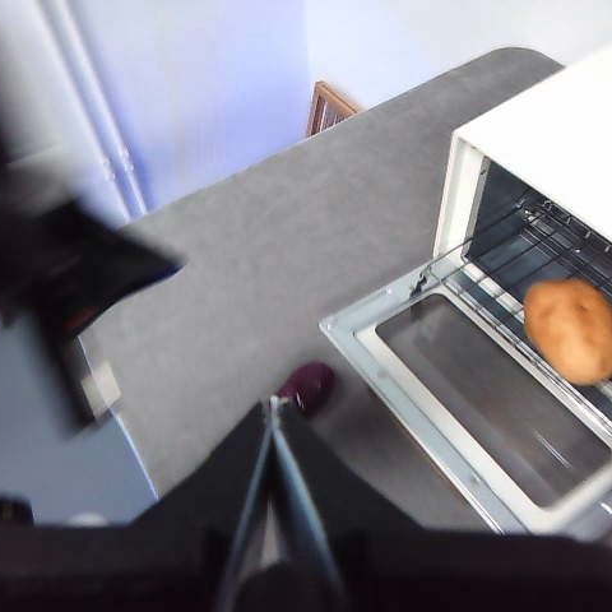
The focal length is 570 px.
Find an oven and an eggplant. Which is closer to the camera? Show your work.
Oven: at (573, 142), depth ≈ 45.8 cm
Eggplant: at (305, 384), depth ≈ 54.4 cm
Compare the depths: 45.8 < 54.4
Answer: oven
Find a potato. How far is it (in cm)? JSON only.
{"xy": [575, 332], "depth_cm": 44.3}
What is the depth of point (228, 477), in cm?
9.3
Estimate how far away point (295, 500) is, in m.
0.095
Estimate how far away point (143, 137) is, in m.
1.417
